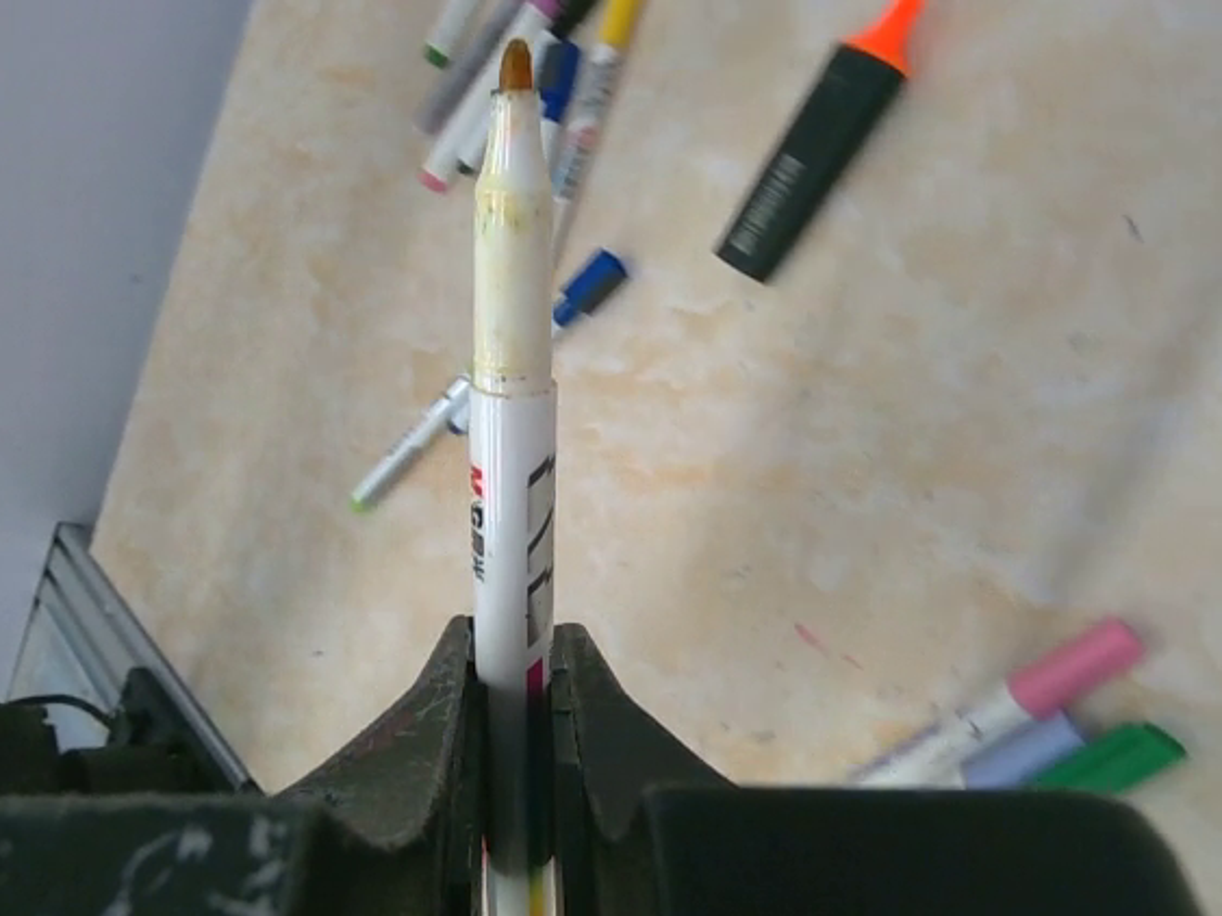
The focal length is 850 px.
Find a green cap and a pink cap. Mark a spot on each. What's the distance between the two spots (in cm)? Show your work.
Green cap: pixel (1127, 754), depth ≈ 19.9 cm
Pink cap: pixel (1108, 650), depth ≈ 20.6 cm
Gap across the image ≈ 2.4 cm
Depth gap = 20.6 − 19.9 = 0.7 cm
Straight-line distance = √(gap across the image² + depth gap²) = √(2.4² + 0.7²) = 2.5 cm
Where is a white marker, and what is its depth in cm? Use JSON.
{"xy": [511, 385], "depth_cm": 9.0}
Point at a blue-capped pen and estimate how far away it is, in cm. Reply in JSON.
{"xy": [602, 272], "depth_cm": 32.4}
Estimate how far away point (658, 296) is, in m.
0.32
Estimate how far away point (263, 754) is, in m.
0.46
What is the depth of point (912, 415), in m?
0.25
